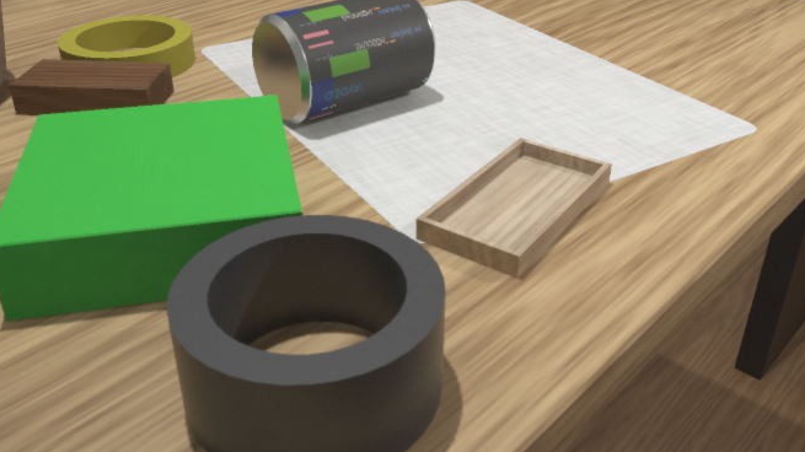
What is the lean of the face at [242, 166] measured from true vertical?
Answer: About 90°.
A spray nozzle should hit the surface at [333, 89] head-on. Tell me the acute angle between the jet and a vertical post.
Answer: About 81°.
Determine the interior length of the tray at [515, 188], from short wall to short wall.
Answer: About 0.109 meters.
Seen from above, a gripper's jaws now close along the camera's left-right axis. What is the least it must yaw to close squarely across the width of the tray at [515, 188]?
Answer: About 35°.
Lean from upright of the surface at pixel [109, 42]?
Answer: About 0°.
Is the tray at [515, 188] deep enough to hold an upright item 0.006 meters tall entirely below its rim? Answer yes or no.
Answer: Yes.
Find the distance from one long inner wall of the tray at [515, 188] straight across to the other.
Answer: About 0.053 meters.
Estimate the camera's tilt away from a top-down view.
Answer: About 57°.
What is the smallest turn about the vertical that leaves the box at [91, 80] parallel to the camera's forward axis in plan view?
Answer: About 86°.
